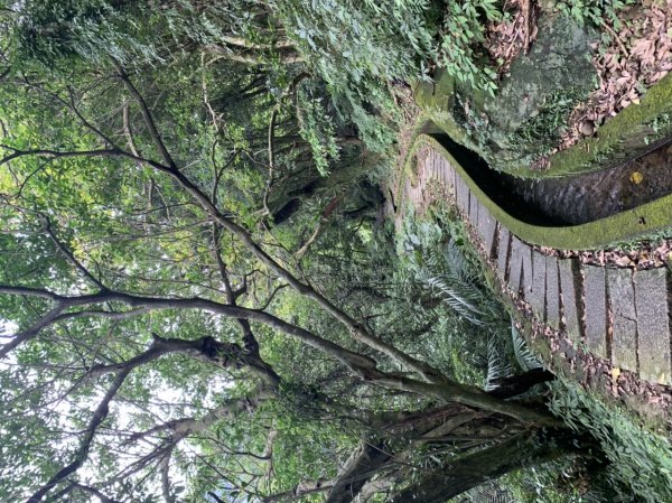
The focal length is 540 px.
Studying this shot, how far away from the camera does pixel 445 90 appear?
427 cm

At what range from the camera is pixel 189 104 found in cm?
895

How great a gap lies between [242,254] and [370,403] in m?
3.28

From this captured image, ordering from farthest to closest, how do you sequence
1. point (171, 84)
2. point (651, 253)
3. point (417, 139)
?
point (171, 84), point (417, 139), point (651, 253)

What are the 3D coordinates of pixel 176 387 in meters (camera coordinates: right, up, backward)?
(-2.42, -2.05, -8.12)

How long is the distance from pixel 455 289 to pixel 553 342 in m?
2.33

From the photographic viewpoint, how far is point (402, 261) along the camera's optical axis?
837 centimetres

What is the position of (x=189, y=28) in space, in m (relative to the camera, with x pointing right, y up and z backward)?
(-1.95, 2.97, -7.14)

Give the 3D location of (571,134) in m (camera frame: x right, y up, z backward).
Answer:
(1.32, 0.65, -2.99)

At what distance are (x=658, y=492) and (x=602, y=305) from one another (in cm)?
139

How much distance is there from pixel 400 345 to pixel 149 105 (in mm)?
5911

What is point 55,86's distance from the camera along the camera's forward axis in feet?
27.5

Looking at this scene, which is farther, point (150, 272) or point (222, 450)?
point (150, 272)

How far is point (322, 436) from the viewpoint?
210 inches

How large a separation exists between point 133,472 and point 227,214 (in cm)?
393

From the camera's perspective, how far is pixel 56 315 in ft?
13.0

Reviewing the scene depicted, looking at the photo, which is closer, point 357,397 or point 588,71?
point 588,71

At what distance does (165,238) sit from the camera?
288 inches

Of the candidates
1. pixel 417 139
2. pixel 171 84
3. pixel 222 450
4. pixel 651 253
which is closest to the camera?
pixel 651 253

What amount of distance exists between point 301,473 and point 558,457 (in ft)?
9.69

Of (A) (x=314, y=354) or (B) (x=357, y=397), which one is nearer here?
(B) (x=357, y=397)

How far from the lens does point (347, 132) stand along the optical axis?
8906 millimetres

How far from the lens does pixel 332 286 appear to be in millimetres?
10680
